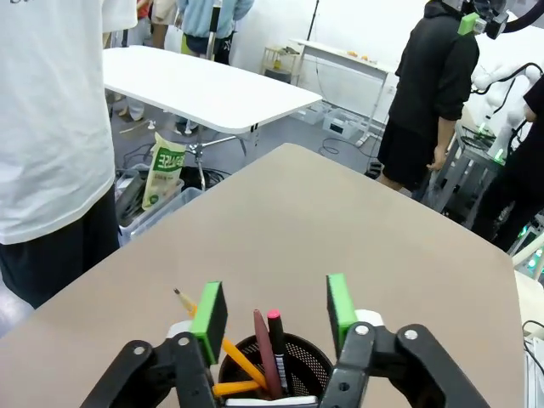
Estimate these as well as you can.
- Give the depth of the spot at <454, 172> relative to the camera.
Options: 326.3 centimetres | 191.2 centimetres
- 191.2 centimetres
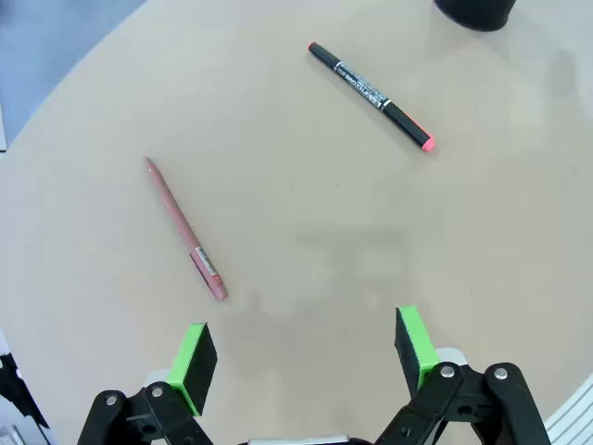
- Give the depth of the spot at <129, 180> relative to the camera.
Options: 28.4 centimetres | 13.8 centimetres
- 28.4 centimetres
